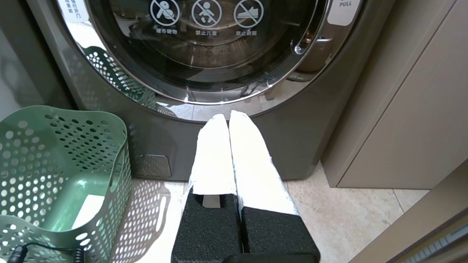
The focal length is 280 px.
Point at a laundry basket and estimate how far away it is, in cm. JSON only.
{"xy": [50, 164], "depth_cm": 78.6}
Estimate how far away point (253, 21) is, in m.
0.492
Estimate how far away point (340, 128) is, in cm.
76.2
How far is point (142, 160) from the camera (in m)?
0.800
